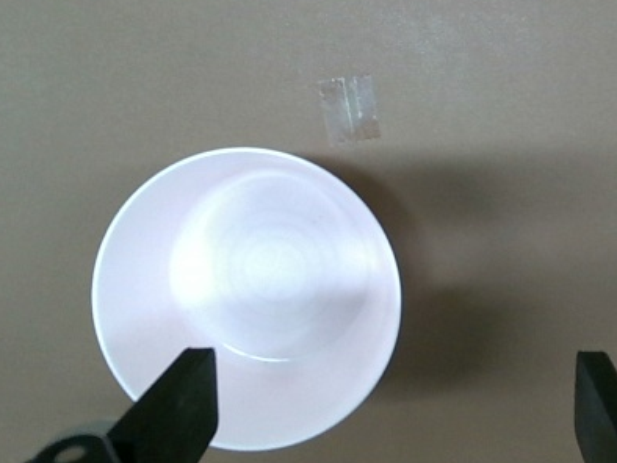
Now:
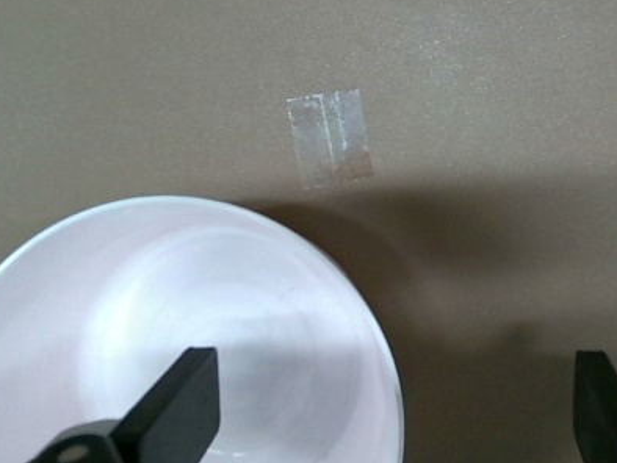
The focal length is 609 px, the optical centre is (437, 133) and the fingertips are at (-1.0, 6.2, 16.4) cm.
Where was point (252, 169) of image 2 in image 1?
[292, 130]
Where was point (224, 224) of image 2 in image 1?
[274, 169]
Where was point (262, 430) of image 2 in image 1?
[298, 316]
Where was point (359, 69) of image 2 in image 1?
[371, 60]
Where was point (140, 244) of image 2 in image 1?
[212, 184]
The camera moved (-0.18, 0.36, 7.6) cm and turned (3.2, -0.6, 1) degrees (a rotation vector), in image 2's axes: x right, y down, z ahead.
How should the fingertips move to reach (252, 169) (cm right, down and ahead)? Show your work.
In image 1: (292, 130)
Lens distortion: small
Without the rotation = (292, 130) rotated by (-3.2, 0.6, -1) degrees = (299, 166)
Parallax in x = 299 - 252 = 47 px
Pixels from centre = 299 - 437 = -138 px
Depth = (focal length * move right - pixels from centre * move ahead) / parallax = (609 * (-0.18) - (-138) * 7.6) / 47 = (-109.62 - (-1048.8)) / 47 = 939.18 / 47 = 20.0 cm
Right of the camera = (x - centre x) * depth / focal length = (252 - 437) * 20.0 / 609 = -6.1 cm
Down from the camera = (y - centre y) * depth / focal length = (169 - 133) * 20.0 / 609 = 1.2 cm
From the fingertips = (right, down, depth) - fingertips = (-6.1, 1.2, 20.0) - (-1.0, 6.2, 16.4) = (-5.1, -5.0, 3.6) cm
Would closing now pinch that exact spot? no
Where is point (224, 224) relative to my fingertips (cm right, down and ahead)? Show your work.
In image 1: (274, 169)
Lens distortion: small
Without the rotation = (274, 169) rotated by (-3.2, 0.6, -1) degrees = (281, 206)
Parallax in x = 281 - 224 = 57 px
Pixels from centre = 281 - 437 = -156 px
Depth = (focal length * move right - pixels from centre * move ahead) / parallax = (609 * (-0.18) - (-156) * 7.6) / 57 = (-109.62 - (-1185.6)) / 57 = 1075.98 / 57 = 18.9 cm
Right of the camera = (x - centre x) * depth / focal length = (224 - 437) * 18.9 / 609 = -6.6 cm
Down from the camera = (y - centre y) * depth / focal length = (224 - 133) * 18.9 / 609 = 2.8 cm
From the fingertips = (right, down, depth) - fingertips = (-6.6, 2.8, 18.9) - (-1.0, 6.2, 16.4) = (-5.6, -3.4, 2.5) cm
Would closing now pinch that exact spot? no
